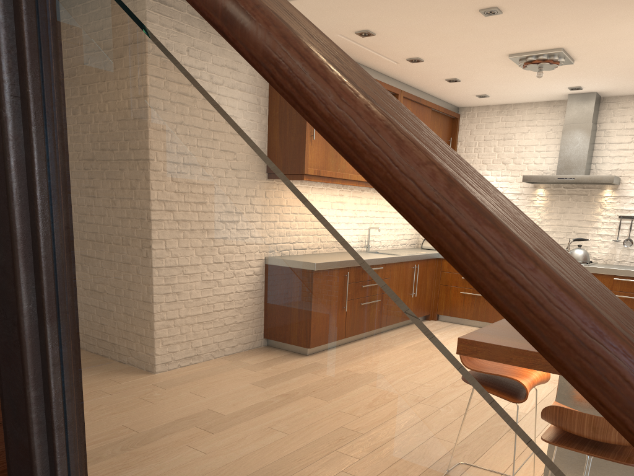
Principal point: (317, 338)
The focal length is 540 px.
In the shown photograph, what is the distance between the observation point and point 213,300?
0.54 meters

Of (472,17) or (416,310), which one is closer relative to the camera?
(472,17)

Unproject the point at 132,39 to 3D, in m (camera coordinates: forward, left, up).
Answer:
(0.55, 0.19, 0.30)

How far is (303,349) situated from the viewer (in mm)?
481

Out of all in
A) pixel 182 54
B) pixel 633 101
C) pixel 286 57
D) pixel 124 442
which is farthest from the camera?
pixel 633 101

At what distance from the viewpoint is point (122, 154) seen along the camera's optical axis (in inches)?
23.2

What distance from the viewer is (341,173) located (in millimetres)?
5328

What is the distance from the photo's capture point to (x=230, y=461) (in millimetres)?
565

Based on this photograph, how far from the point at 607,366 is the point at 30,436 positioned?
0.74 m

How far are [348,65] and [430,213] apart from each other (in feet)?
0.55

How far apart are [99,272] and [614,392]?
0.57m

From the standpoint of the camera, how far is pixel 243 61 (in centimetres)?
467

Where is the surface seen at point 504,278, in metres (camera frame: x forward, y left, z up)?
(0.32, -0.11, 0.04)

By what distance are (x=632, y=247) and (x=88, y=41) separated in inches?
275

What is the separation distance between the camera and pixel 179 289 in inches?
22.4

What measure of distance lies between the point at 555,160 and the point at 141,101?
713cm

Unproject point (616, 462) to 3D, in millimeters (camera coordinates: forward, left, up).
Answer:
(1870, -1039, -427)

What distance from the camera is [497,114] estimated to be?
698 cm

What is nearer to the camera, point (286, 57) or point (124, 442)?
point (286, 57)

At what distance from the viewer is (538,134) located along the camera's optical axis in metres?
6.73

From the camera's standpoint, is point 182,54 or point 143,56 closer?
point 143,56

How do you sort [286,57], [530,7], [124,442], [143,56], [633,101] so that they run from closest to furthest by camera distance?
[286,57]
[143,56]
[124,442]
[530,7]
[633,101]

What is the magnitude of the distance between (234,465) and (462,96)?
7.00m
